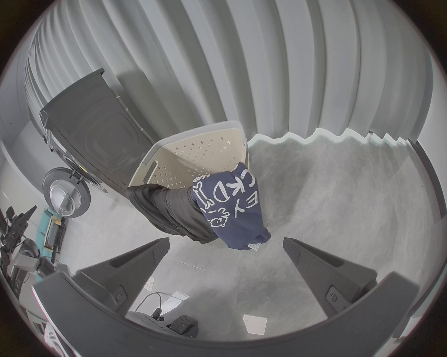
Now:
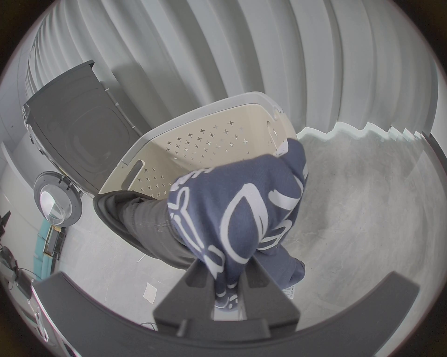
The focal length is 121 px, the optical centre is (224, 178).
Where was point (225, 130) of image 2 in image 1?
[218, 142]
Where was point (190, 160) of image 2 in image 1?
[192, 161]
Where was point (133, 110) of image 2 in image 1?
[139, 113]
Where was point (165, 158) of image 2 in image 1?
[173, 159]
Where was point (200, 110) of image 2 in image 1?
[200, 129]
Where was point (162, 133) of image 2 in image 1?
[172, 141]
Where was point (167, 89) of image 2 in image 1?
[171, 98]
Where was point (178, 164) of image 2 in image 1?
[182, 163]
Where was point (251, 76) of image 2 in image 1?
[241, 91]
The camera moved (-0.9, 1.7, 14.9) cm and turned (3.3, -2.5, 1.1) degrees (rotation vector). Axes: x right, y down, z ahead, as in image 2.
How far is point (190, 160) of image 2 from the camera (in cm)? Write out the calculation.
Same point in image 1: (192, 161)
Lens distortion: small
Corrected for the turn = (192, 161) rotated by (-3.3, 2.5, -1.1) degrees = (198, 169)
Shift in y = 169 - 160 = 9 px, too small to triangulate
Depth by eye ≈ 39.1 cm
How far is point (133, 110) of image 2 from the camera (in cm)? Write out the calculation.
Same point in image 1: (139, 113)
Lens distortion: too large to triangulate
Depth by eye ≈ 54.7 cm
